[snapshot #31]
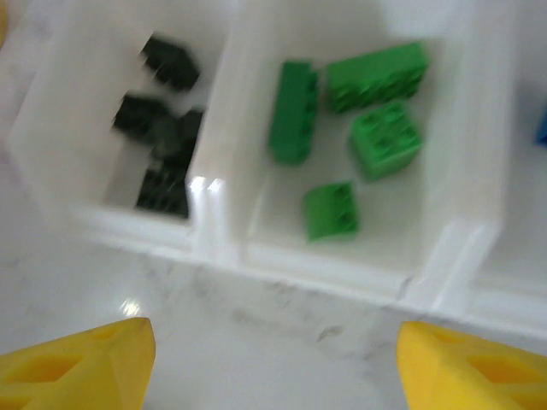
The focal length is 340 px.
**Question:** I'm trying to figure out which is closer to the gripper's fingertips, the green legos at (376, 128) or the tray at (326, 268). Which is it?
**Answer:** tray

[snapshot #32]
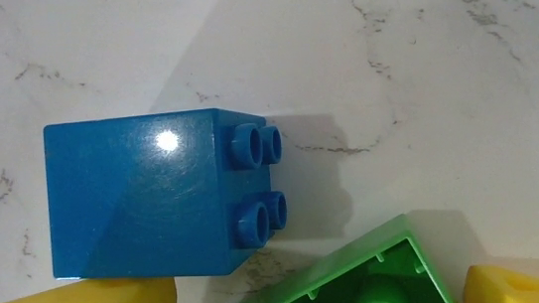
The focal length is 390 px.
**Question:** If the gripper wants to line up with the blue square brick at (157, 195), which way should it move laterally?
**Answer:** left

